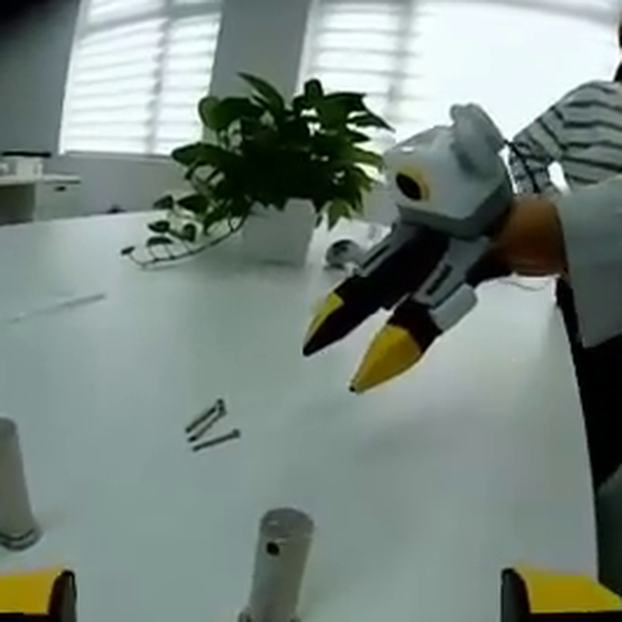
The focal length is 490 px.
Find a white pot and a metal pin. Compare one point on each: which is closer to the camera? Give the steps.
White pot: pixel (276, 234), depth ~ 87.3 cm
Metal pin: pixel (17, 527), depth ~ 20.8 cm
Comparison: 20.8 < 87.3
Answer: metal pin
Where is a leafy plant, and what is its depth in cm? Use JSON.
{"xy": [271, 152], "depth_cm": 81.8}
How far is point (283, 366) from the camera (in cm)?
47.1
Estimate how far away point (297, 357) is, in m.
0.50
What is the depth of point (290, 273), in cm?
86.9
